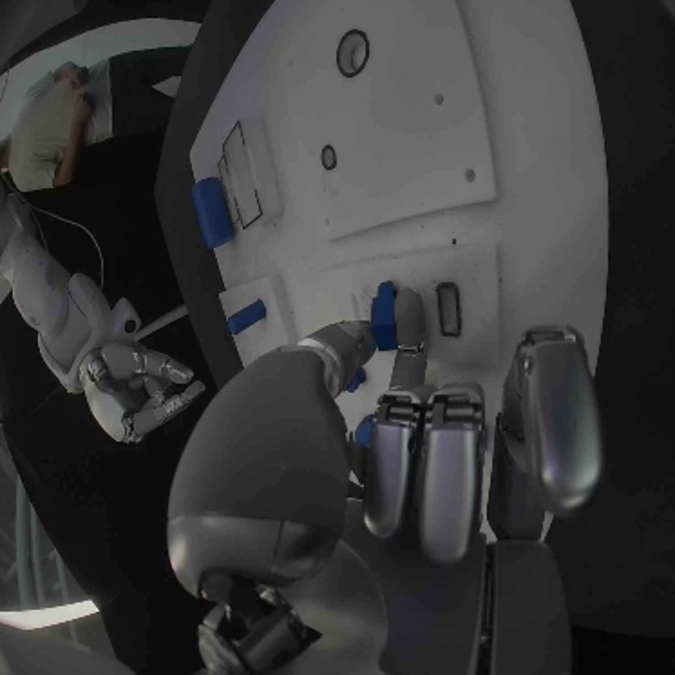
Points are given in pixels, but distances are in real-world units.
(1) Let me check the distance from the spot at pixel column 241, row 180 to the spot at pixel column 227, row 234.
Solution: 73 mm.
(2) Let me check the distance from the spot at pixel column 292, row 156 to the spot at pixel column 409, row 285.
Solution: 119 mm.
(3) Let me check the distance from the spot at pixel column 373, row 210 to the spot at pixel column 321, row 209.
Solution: 41 mm.
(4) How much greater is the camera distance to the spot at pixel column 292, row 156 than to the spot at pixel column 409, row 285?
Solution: 36 mm.
